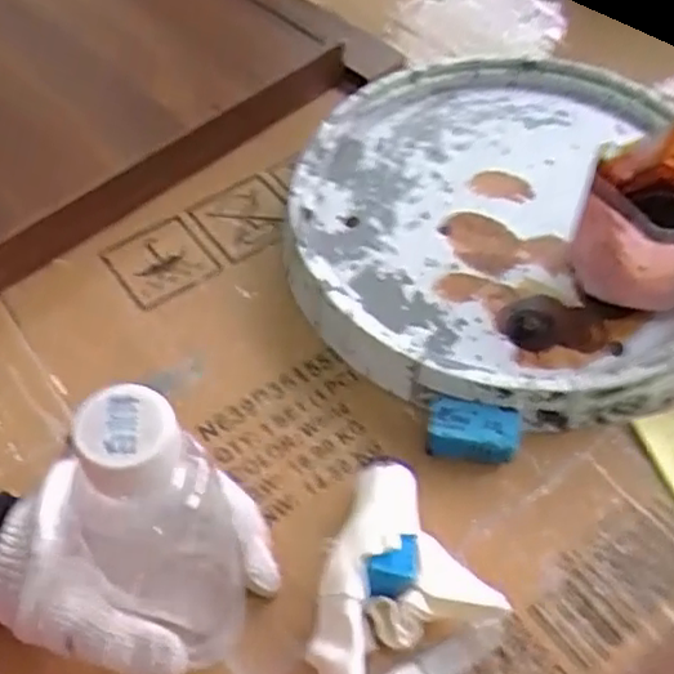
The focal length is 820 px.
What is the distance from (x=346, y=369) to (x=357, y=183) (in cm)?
13.1

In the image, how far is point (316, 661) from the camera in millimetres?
377

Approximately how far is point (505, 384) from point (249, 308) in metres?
0.167

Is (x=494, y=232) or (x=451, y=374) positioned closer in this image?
(x=451, y=374)

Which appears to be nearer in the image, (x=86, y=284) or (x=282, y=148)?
(x=86, y=284)

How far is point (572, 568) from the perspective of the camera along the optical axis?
414 millimetres

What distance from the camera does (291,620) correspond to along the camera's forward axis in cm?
40.9

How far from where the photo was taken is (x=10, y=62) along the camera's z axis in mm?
598

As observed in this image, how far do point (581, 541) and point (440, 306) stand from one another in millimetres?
154

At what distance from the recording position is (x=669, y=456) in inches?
17.53

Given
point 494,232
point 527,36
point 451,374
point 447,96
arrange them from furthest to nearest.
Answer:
point 527,36, point 447,96, point 494,232, point 451,374

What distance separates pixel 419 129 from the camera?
1.853 feet

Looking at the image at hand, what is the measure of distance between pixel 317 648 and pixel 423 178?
0.303m

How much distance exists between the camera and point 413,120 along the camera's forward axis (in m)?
0.568

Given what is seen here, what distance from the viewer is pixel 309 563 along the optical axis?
0.420 meters

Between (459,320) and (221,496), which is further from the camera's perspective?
(459,320)

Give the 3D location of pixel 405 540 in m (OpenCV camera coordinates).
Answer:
(0.033, 0.098, 0.395)

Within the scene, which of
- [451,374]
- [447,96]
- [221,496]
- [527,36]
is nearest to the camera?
[221,496]

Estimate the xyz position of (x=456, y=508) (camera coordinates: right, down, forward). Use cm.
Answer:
(6.4, 9.1, 43.4)

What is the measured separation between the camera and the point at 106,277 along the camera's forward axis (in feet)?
1.764

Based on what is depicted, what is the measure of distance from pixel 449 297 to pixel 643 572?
18.4 cm

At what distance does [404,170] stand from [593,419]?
204 mm

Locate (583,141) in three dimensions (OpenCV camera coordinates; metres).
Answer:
(0.162, -0.129, 0.541)
